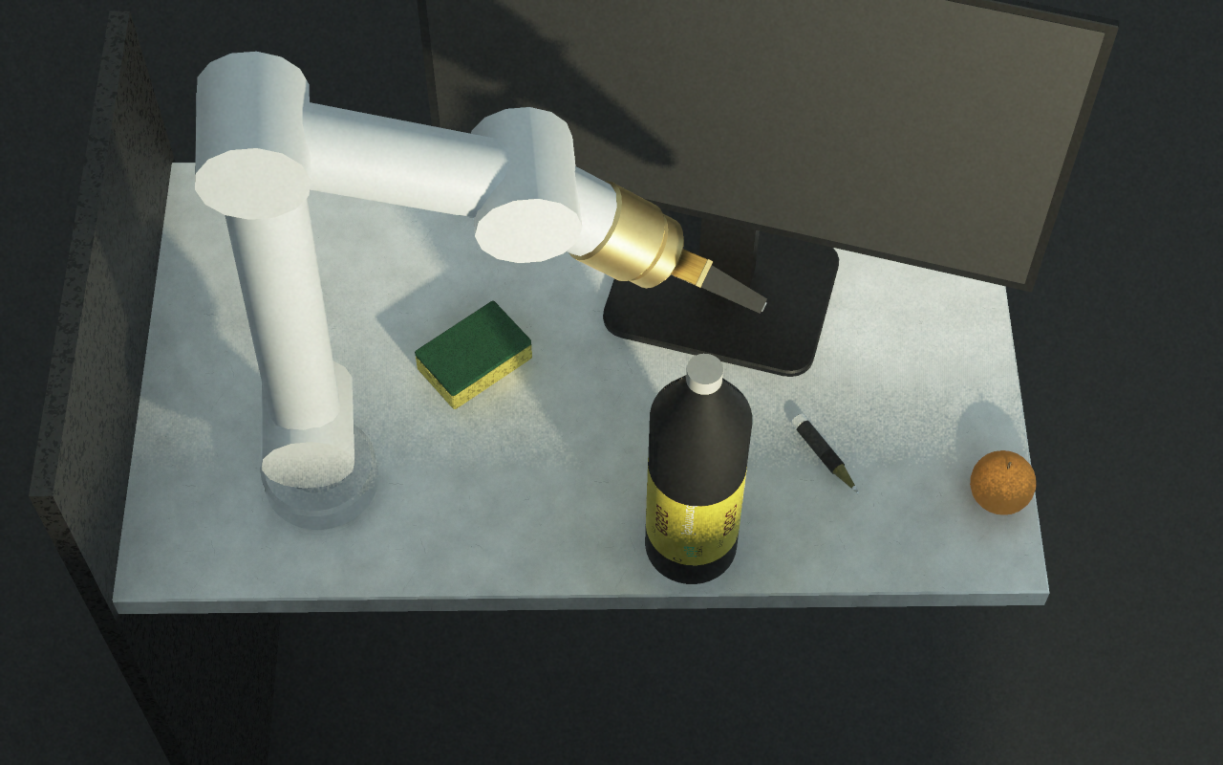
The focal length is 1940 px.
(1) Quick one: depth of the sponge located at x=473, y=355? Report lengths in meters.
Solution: 1.93m
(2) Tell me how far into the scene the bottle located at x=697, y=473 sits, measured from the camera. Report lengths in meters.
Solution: 1.65m
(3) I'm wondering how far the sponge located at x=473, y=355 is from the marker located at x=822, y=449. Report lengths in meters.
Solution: 0.36m
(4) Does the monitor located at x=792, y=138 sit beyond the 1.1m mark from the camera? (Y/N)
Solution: Y
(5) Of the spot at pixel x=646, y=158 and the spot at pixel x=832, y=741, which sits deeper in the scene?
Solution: the spot at pixel x=832, y=741
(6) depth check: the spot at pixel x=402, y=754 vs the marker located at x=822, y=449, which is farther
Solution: the spot at pixel x=402, y=754
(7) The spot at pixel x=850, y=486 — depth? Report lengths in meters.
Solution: 1.88m
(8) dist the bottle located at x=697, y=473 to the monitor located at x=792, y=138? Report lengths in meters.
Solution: 0.33m
